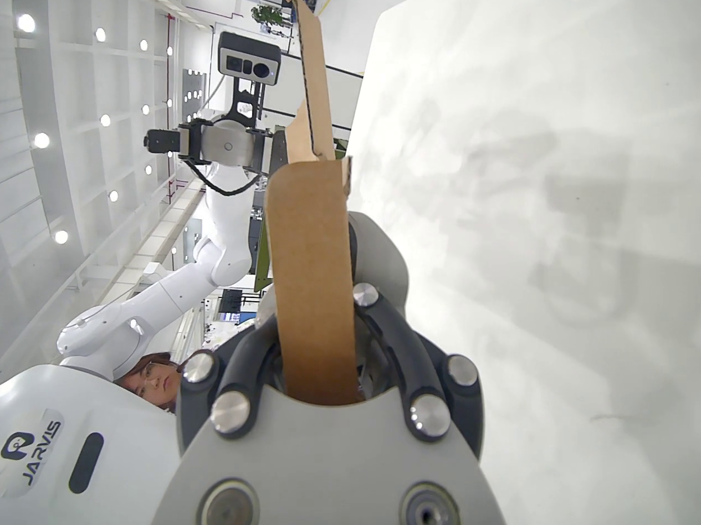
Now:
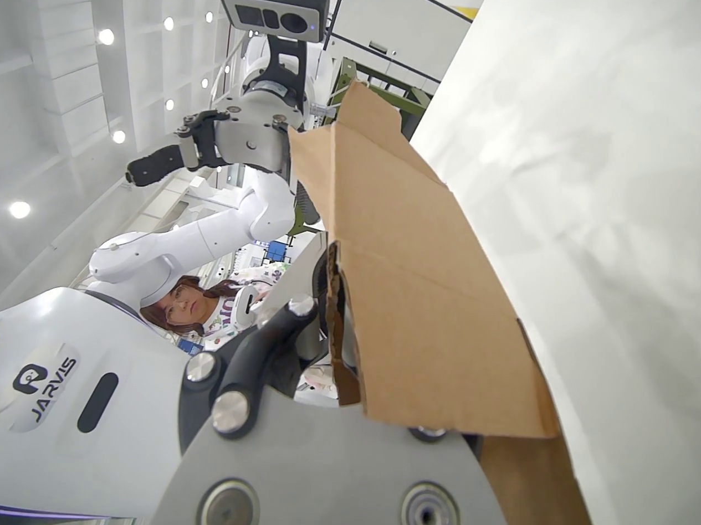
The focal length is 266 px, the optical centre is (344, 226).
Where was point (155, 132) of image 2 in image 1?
[100, 227]
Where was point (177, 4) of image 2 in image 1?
[112, 102]
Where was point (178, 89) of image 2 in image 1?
[121, 180]
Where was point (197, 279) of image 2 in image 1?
[167, 354]
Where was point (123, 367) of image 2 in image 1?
[106, 427]
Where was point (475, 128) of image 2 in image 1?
[380, 153]
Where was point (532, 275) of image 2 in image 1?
[435, 240]
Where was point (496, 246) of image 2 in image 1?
[411, 231]
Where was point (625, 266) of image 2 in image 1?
[478, 208]
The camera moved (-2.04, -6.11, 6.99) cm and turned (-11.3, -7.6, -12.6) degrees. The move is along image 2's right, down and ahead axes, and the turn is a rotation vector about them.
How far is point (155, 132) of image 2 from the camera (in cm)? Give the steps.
Same point in image 1: (100, 227)
Lens distortion: too large to triangulate
Depth: about 507.7 cm
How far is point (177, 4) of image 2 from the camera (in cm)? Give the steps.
Same point in image 1: (112, 102)
Lens distortion: too large to triangulate
Depth: about 446.2 cm
